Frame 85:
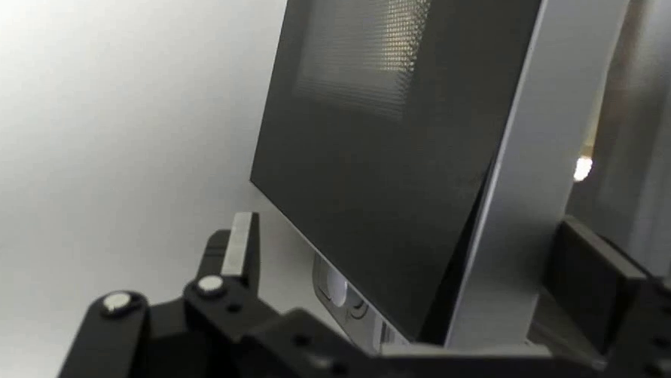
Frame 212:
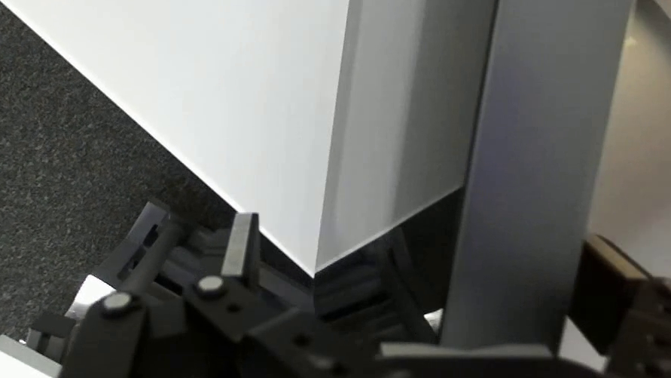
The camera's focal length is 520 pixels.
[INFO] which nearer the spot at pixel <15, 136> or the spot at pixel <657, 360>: The spot at pixel <657, 360>
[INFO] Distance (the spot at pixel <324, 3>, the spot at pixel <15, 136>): 46.4 inches
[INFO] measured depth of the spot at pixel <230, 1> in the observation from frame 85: 13.4 inches
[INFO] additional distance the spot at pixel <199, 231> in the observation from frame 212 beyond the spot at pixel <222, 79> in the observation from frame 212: 34.6 inches
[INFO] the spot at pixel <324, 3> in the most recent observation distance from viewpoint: 13.4 inches
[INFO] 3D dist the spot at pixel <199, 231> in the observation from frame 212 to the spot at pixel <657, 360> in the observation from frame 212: 47.1 inches
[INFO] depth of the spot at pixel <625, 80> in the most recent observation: 14.8 inches
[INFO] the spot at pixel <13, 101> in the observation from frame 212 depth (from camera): 47.2 inches
